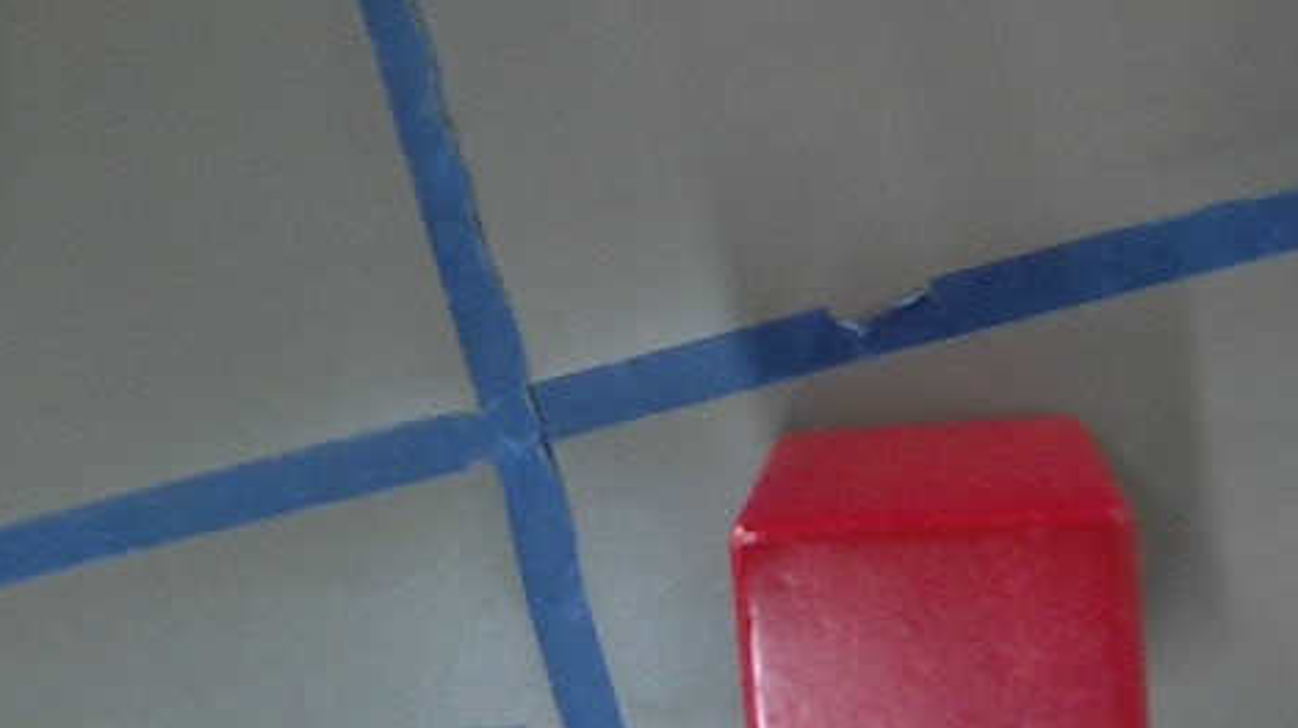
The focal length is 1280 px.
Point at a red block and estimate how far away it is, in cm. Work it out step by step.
Position in the image: (934, 577)
Edge pixels: (741, 671), (1142, 645)
Apparent span = sqrt((1142 - 741)**2 + (671 - 645)**2) = 402 px
Physical span ~ 4.9 cm
Depth = focal length * physical span / apparent span = 1280 * 4.9 / 402 = 15.6 cm
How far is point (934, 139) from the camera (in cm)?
19.7
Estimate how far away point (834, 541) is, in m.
0.16
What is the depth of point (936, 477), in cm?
17.3
